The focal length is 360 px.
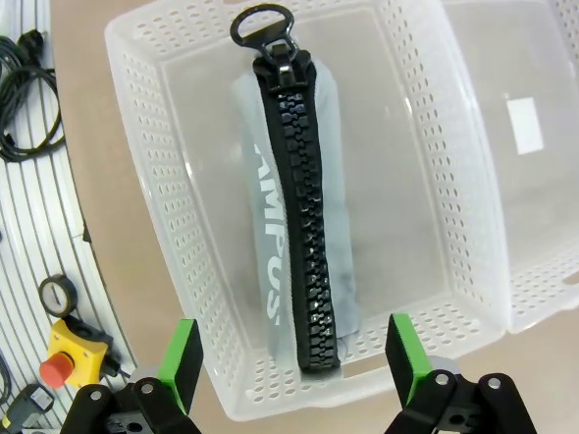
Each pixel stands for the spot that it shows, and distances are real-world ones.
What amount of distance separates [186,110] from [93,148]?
0.091 m

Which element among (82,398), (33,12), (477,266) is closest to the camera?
(82,398)

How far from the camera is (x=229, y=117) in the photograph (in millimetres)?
271

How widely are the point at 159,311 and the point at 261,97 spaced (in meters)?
0.205

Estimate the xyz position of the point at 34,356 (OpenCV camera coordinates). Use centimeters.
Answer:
(-40.5, 22.0, 43.2)

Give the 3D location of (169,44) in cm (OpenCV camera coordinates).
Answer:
(-9.2, -13.2, 24.1)

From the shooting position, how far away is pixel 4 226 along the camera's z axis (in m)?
0.409

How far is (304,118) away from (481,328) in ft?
0.648

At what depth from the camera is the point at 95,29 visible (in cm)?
25.9

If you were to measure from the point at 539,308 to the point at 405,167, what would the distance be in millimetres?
161

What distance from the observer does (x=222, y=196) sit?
279 mm

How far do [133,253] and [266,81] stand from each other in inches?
7.35

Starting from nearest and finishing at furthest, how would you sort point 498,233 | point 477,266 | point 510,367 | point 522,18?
point 498,233 < point 477,266 < point 522,18 < point 510,367

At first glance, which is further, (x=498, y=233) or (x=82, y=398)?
(x=498, y=233)

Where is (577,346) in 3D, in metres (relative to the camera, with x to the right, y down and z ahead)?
(0.350, 0.154, 0.309)

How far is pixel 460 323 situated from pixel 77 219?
45.4cm

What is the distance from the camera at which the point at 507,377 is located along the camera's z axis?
3.41 inches

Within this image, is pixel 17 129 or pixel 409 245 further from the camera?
pixel 17 129

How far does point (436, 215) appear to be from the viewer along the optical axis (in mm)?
282

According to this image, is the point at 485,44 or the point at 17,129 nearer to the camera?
the point at 485,44

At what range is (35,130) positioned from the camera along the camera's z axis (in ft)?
1.307

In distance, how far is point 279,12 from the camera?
0.209m

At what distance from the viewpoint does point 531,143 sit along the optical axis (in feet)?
0.911
